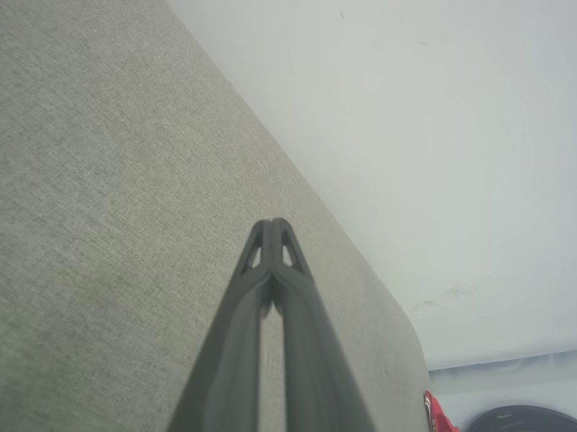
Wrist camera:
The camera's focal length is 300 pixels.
depth of pixel (501, 23) (centimetres): 45.5
distance from camera to pixel (567, 362) (centimetres): 103.1
pixel (267, 106) observed depth (centimetres): 58.6
depth to pixel (59, 111) (centimetres): 17.0
pixel (368, 98) behind pixel (220, 338) (depth) (centimetres): 49.2
depth at pixel (550, 62) (centimetres): 48.0
